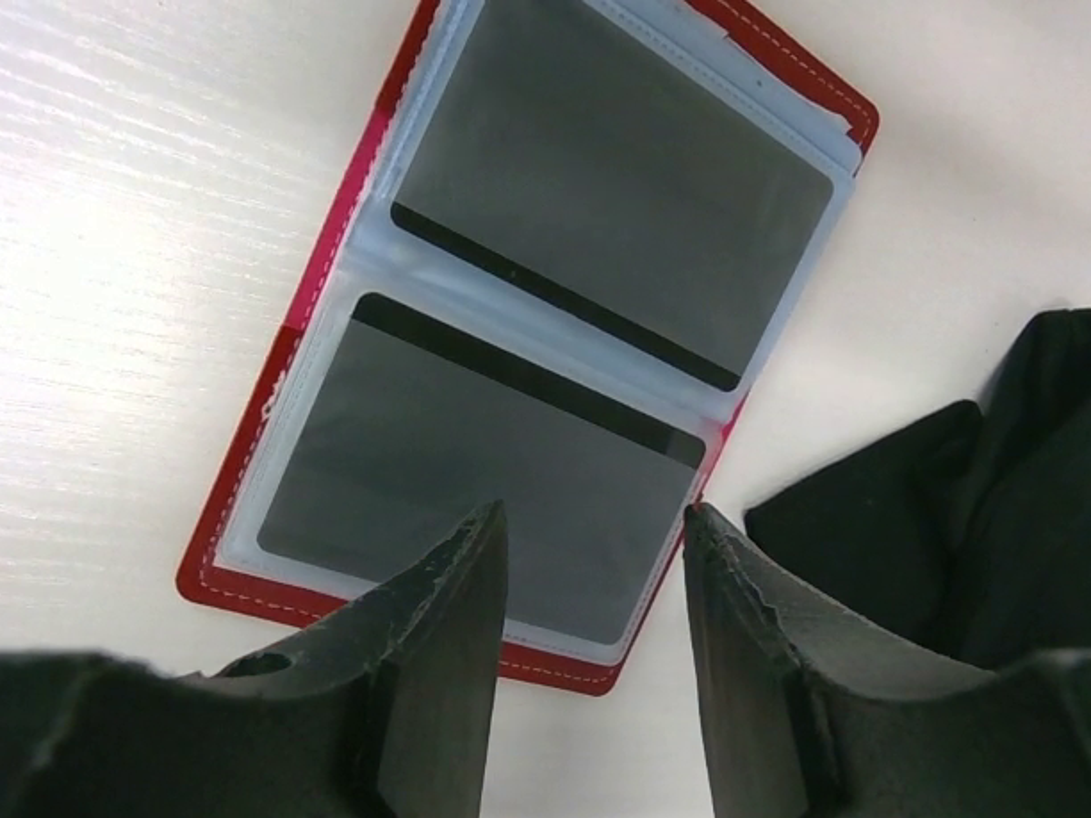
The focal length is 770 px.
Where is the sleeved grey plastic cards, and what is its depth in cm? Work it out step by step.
Location: (617, 180)
Edge pixels: (340, 237), (735, 405)
Size in the image = sqrt((735 - 340)^2 + (405 - 237)^2) = 429 px
Real size: about 9.4 cm
Depth = focal length * real size / size in the image = 770 * 9.4 / 429 = 16.9 cm
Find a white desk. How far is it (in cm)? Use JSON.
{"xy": [29, 269], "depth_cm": 13.1}
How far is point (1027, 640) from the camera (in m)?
0.215
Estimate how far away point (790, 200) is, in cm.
17.4
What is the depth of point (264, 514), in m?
0.147
